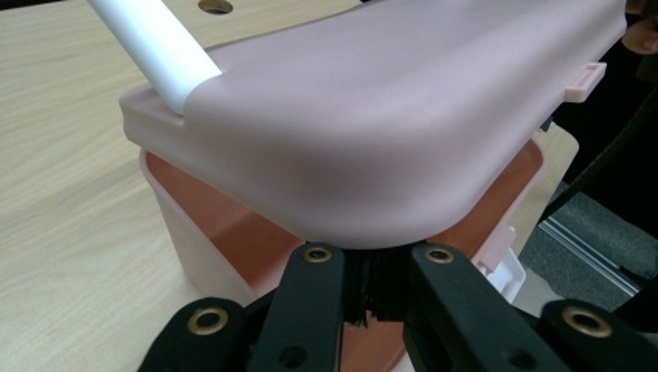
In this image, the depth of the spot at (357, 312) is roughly 3.3 in.
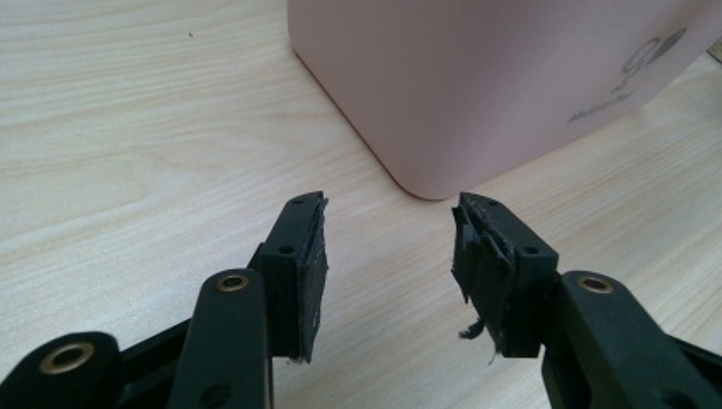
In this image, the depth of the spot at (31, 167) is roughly 6.0 in.
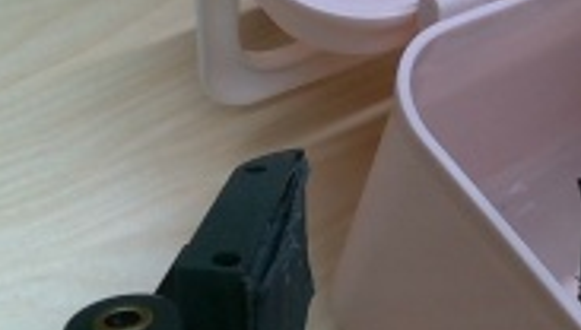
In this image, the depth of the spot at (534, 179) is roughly 11.6 in.
